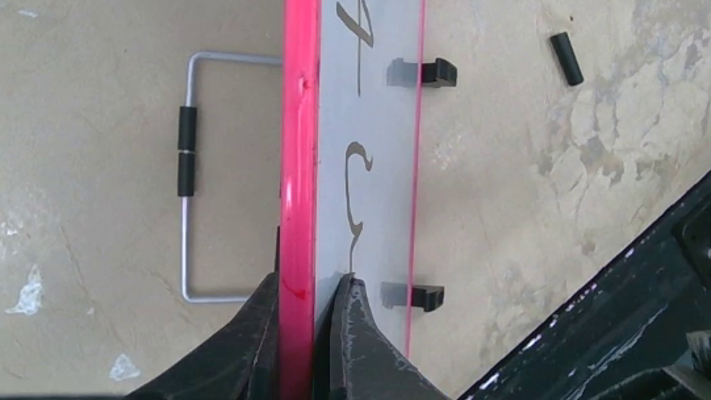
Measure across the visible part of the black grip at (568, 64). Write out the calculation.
Real size ≈ 4.0 cm
Opposite edges: (557, 34), (576, 84)
Apparent size = √((576 - 557)² + (84 - 34)²) = 53 px
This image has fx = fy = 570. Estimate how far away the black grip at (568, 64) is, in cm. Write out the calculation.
Depth = focal length · real size / apparent size = 570 · 4.0 / 53 = 43.0 cm
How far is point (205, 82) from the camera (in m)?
0.342
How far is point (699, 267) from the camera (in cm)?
48.1
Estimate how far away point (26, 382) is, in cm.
32.7
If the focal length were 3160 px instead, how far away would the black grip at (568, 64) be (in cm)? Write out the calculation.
Depth = focal length · real size / apparent size = 3160 · 4.0 / 53 = 238.5 cm
